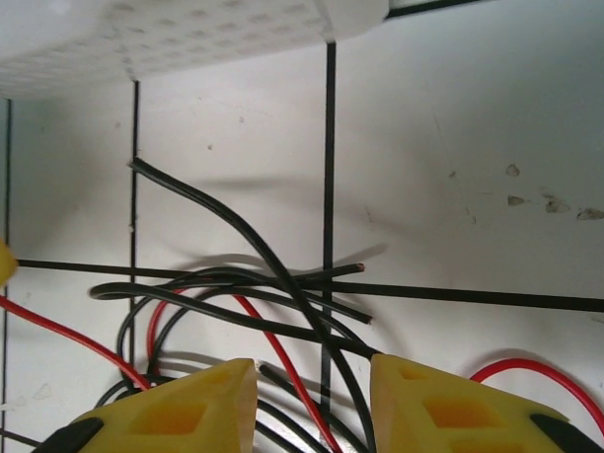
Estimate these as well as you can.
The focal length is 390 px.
Prompt: From this vantage point, how far off is the spot at 277,292 in cm? A rough figure will do. Use a full sentence.
Response: Seen from the camera, the spot at 277,292 lies at a depth of 16 cm.

Prompt: Can you estimate how far the spot at 368,160 is from the spot at 483,33 in cm? A rough figure will do. Use a full sentence.
Response: The spot at 483,33 and the spot at 368,160 are 6 cm apart.

Prompt: How far are the spot at 437,256 and the spot at 277,292 from each other in cm? A rough figure will do. Use a full sentence.
Response: The distance of the spot at 437,256 from the spot at 277,292 is about 6 cm.

Prompt: So how far away from us is the spot at 368,160 in this picture in cm? A rough figure will do. Use a full sentence.
Response: From the lens, the spot at 368,160 is about 14 cm away.

Prompt: Is the gap between the camera and the spot at 102,320 smaller than 11 cm? Yes or no?
Response: No.

